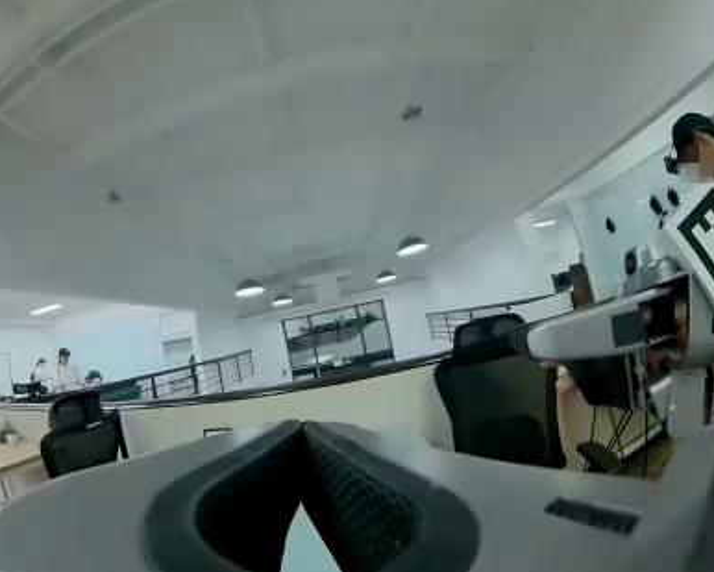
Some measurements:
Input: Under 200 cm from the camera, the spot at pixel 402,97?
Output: No
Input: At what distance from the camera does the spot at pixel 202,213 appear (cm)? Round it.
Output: That's 373 cm.
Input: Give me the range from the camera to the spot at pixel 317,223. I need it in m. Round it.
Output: About 4.97 m.
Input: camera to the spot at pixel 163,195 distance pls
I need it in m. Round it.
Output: It's 3.06 m away.
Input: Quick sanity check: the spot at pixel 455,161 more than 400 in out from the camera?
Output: No
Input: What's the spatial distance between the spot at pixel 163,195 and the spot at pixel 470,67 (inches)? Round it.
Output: approx 159 in
